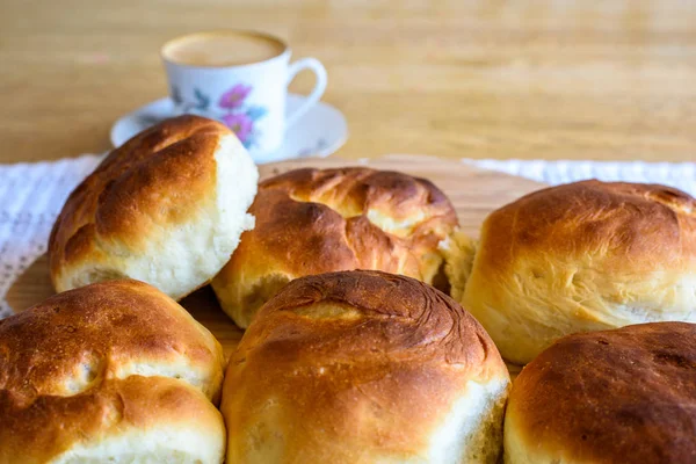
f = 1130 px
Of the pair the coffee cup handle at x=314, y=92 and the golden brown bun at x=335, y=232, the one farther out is the coffee cup handle.
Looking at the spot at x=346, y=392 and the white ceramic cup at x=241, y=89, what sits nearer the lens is the spot at x=346, y=392.
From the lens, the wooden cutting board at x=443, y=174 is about 0.58 meters away.
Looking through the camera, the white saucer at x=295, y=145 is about 0.64 meters away.
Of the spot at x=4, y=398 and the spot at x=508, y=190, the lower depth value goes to the spot at x=4, y=398.
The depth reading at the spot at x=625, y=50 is 0.83 meters.
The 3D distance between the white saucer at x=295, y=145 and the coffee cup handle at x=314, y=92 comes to 0.04 meters.
